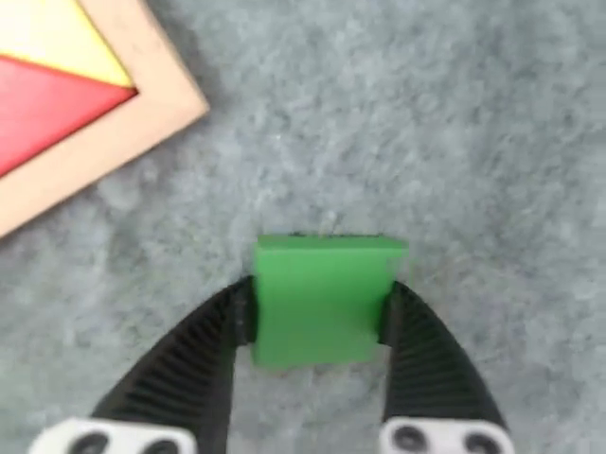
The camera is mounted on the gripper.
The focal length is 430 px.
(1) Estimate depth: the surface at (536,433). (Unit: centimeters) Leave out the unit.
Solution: 14.1
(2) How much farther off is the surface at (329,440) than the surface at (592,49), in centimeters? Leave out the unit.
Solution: 3.7
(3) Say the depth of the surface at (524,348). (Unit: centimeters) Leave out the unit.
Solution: 12.8
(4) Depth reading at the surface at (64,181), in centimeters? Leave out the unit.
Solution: 8.7
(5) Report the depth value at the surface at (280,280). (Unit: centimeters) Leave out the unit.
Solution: 10.0
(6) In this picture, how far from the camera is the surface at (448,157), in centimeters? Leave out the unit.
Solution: 10.2
